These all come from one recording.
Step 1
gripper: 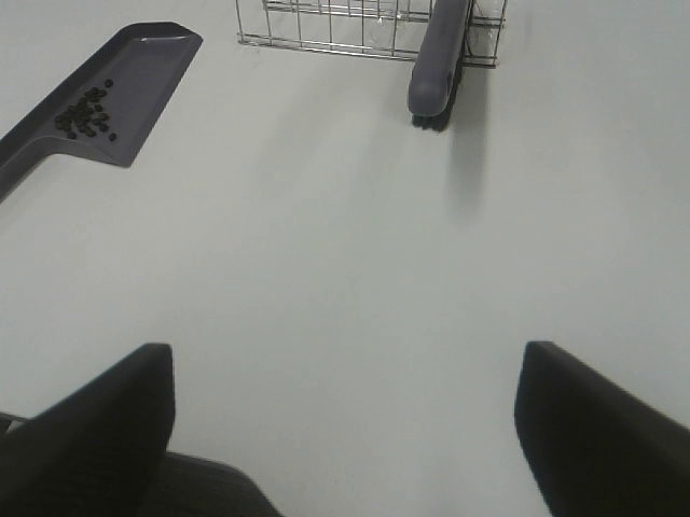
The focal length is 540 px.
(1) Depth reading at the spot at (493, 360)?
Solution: The estimated depth of the spot at (493, 360) from the camera is 0.377 m.
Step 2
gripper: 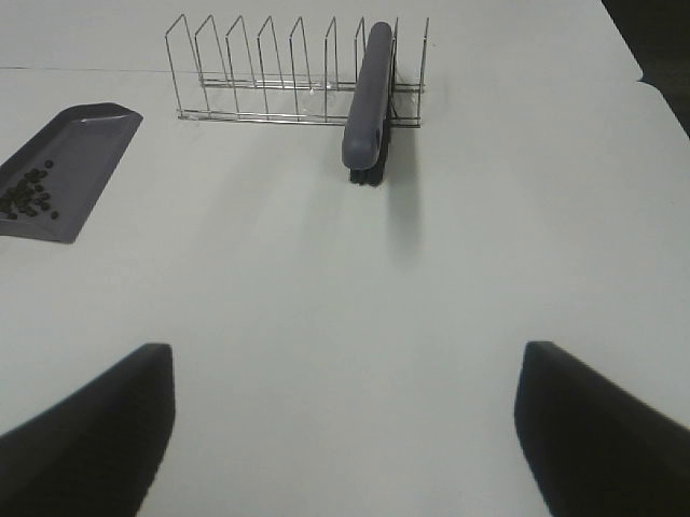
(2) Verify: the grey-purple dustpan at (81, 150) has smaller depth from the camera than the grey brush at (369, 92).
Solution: no
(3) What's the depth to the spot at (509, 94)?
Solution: From the lens, the spot at (509, 94) is about 0.689 m away.
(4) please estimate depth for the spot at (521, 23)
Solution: The scene depth at the spot at (521, 23) is 0.830 m.
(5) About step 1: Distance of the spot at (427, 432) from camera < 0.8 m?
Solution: yes
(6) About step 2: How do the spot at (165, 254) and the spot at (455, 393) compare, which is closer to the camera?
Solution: Of the spot at (165, 254) and the spot at (455, 393), the one in front from the camera's view is the spot at (455, 393).
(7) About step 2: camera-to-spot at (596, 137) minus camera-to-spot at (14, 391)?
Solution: The depth of the spot at (596, 137) exceeds that of the spot at (14, 391) by 0.217 m.
